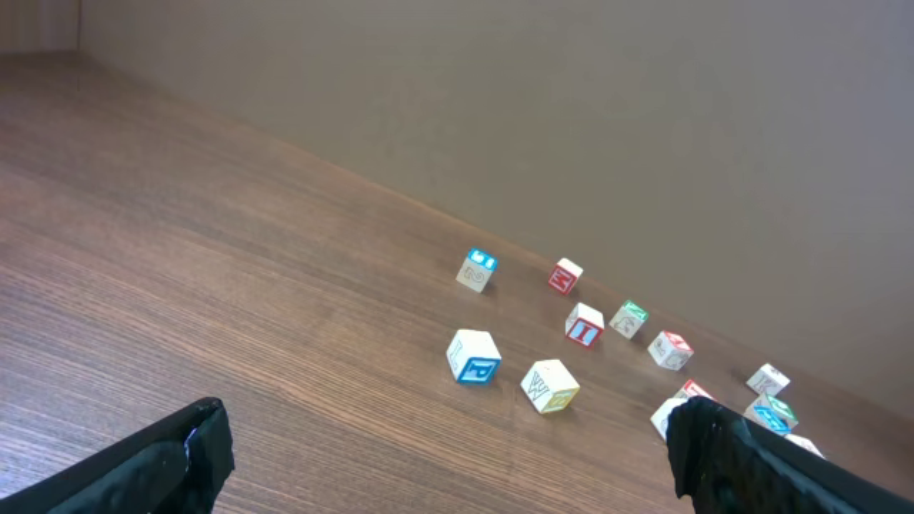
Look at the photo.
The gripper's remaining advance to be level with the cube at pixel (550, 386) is 21.3cm.
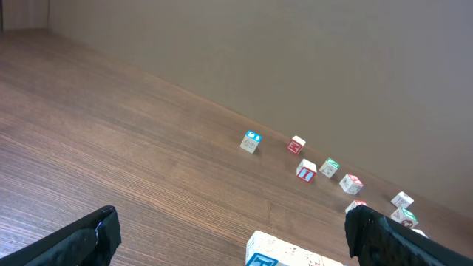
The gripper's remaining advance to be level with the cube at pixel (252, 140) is 35.6cm.
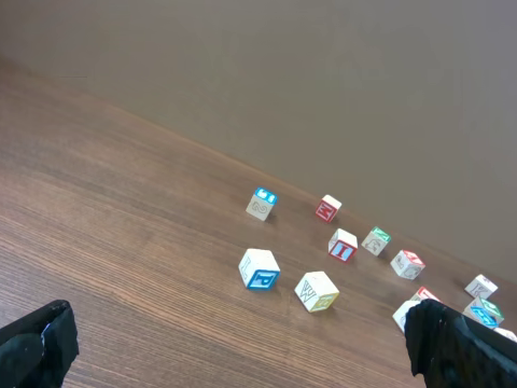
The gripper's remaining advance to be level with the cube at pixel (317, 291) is 21.3cm.
